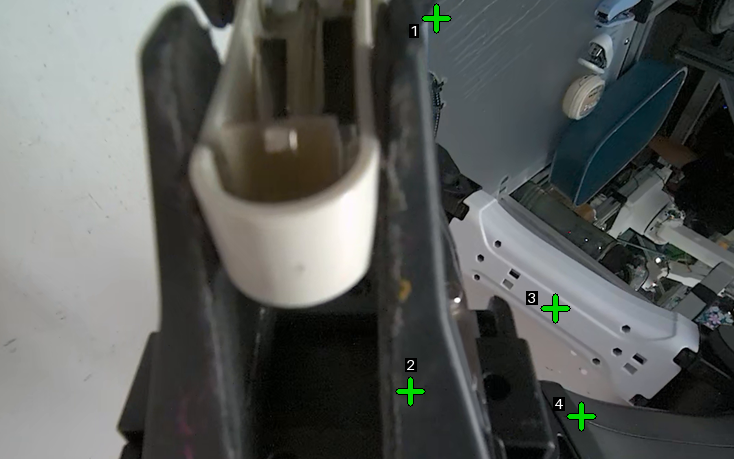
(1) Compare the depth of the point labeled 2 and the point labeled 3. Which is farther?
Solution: The farther one is the point labeled 3.
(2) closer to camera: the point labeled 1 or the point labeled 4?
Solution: It's the point labeled 4.
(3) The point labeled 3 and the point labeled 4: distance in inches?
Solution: approx 6.3 inches
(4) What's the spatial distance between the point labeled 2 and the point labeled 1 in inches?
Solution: Approximately 18.5 inches.
